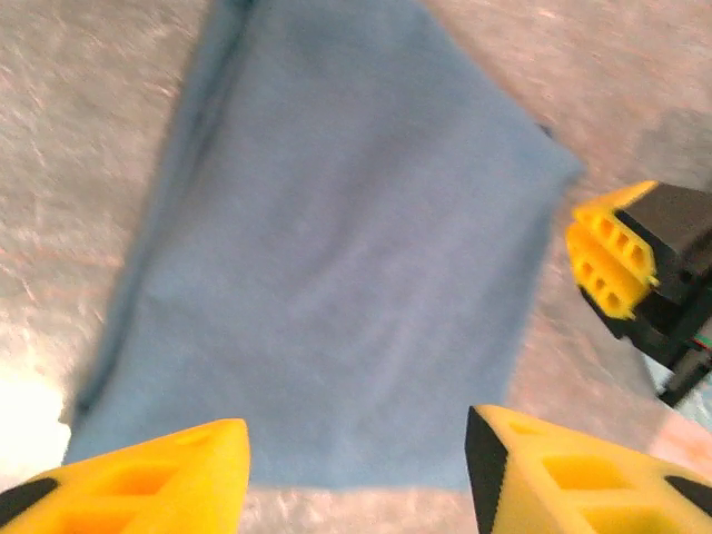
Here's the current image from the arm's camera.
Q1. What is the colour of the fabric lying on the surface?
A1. The fabric is a greyish blue.

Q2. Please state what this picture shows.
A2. The picture shows a piece of fabric lying on a mottled surface, viewed from above with gripper fingers in the foreground.

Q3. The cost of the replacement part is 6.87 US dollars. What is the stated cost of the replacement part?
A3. 6.87 US dollars.

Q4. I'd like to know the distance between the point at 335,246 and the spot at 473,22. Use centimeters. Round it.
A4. Around 13 cm.

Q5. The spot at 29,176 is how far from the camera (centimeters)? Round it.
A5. Around 14 cm.

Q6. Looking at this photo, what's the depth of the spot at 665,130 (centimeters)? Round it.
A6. Around 35 cm.

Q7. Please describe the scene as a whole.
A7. A piece of fabric is spread out on a mottled surface, with a fold running along its left side. Two gripper fingers extend into the view from the bottom edge, and another gripper-like device with a ridged tip enters from the right. A bright patch of light appears on the surface at the lower left.

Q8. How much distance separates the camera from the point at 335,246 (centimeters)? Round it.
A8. Around 21 cm.

